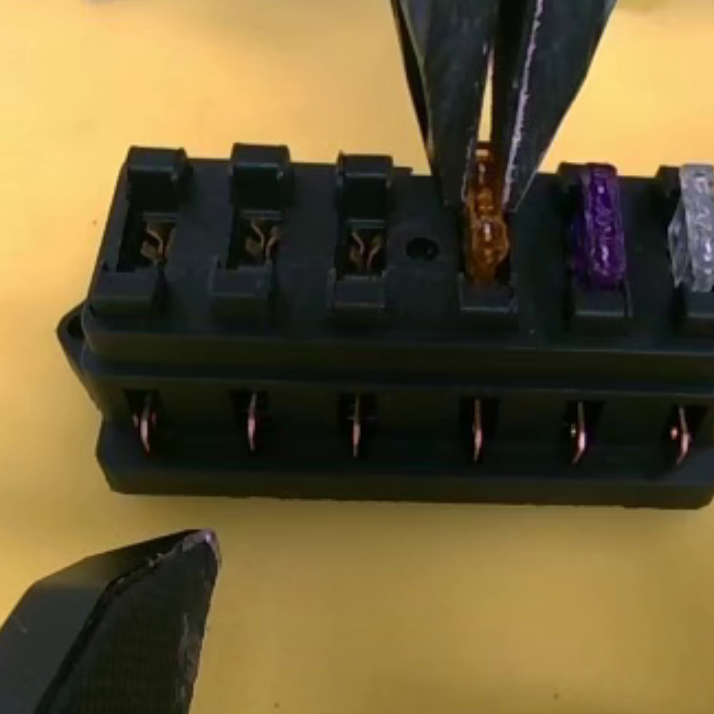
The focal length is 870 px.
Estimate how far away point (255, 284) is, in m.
0.110
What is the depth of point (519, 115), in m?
0.109
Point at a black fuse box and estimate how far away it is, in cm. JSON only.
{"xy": [282, 332], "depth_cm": 11.2}
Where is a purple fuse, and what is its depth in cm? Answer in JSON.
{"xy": [598, 233], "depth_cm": 11.4}
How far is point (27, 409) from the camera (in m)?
0.138
